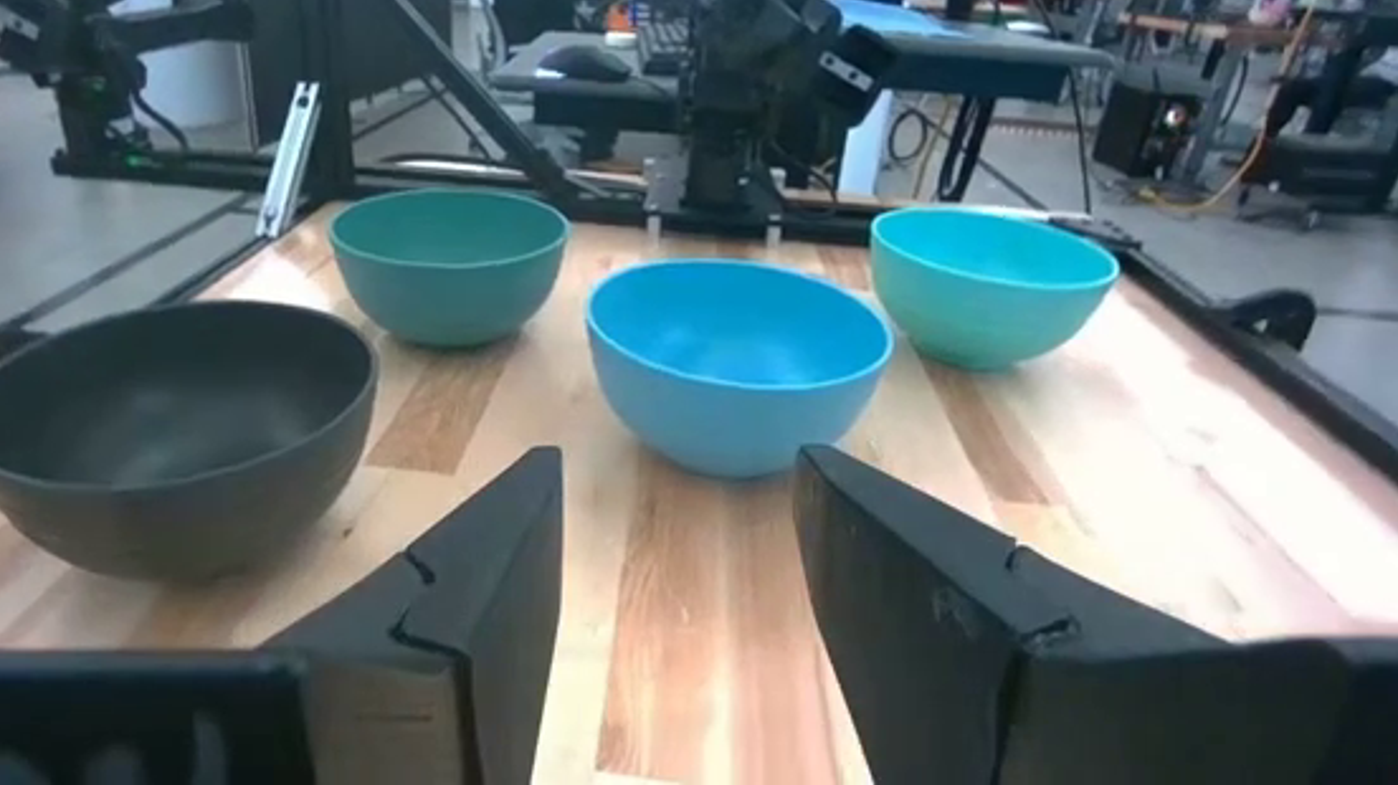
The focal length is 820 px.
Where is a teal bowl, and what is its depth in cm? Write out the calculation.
Pixel: (426, 269)
Endpoints: (340, 268), (558, 268)
Span in pixels = 558 − 340 = 218 px
Real span ≈ 12.6 cm
Depth = focal length × real span ÷ span in pixels = 820 × 12.6 ÷ 218 = 47.4 cm
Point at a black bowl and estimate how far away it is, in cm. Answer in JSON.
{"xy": [160, 434], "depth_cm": 36.4}
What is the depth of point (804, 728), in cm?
28.2
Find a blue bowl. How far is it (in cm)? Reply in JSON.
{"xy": [740, 353], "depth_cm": 47.9}
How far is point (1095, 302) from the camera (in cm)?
47.8
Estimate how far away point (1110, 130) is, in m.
4.999
